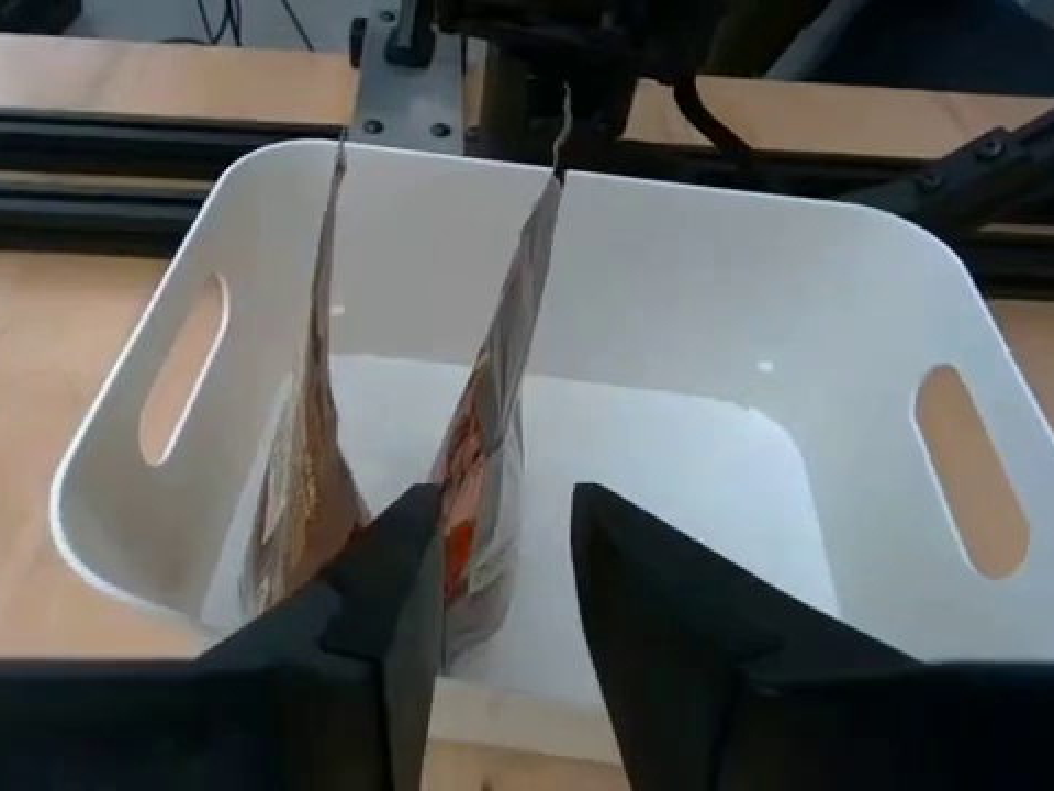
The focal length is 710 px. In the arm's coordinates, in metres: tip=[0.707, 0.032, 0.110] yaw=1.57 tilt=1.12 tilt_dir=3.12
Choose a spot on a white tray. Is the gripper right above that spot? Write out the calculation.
White tray: at (148, 473)
Where the gripper would land: (468, 725)
Offset right in the picture: about -0.073 m
Offset up in the picture: about 0.035 m
Picture right, in the arm's axes = (cos(yaw), sin(yaw)) = (cos(1.57), sin(1.57)) = (0.001, 1.000)
Picture up, in the arm's axes = (-sin(yaw), cos(yaw)) = (-1.000, 0.001)
Move = offset right * picture right + offset up * picture up = -0.073 * (0.001, 1.000) + 0.035 * (-1.000, 0.001) = (-0.035, -0.073) m
New position = tip + move = (0.707, 0.032) + (-0.035, -0.073) = (0.672, -0.041) m
Length of the move = sqrt((-0.035)^2 + (-0.073)^2) = 0.081 m
Lined up (within 0.02 m)? 0.081 >= 0.02, so no
